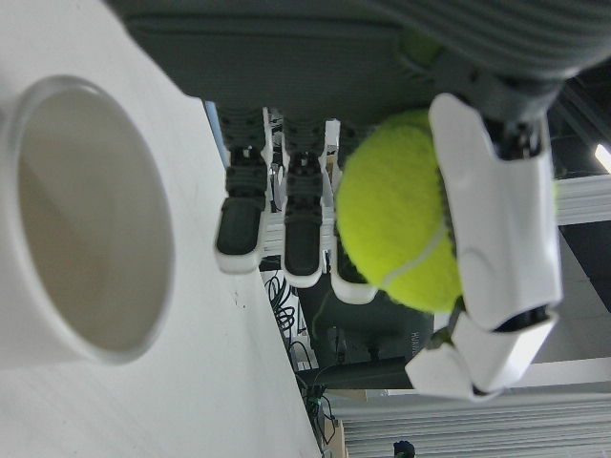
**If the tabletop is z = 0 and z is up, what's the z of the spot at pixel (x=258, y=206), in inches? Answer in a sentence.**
Its height is 5.3 inches.

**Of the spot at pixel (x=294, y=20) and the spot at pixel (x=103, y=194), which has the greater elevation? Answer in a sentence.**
It's the spot at pixel (x=294, y=20).

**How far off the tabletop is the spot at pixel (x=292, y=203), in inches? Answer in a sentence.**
It's 5.7 inches up.

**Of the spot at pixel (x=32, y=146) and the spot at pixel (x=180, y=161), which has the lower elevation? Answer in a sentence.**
The spot at pixel (x=180, y=161) is lower.

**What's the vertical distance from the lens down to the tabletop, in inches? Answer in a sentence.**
It's 6.7 inches up.

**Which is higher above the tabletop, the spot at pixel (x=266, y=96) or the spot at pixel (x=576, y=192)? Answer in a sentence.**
It's the spot at pixel (x=576, y=192).

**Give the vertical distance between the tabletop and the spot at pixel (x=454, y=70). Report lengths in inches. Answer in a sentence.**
It's 7.5 inches up.

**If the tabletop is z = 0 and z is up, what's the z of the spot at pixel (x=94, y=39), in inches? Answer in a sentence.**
Its height is 0.0 inches.

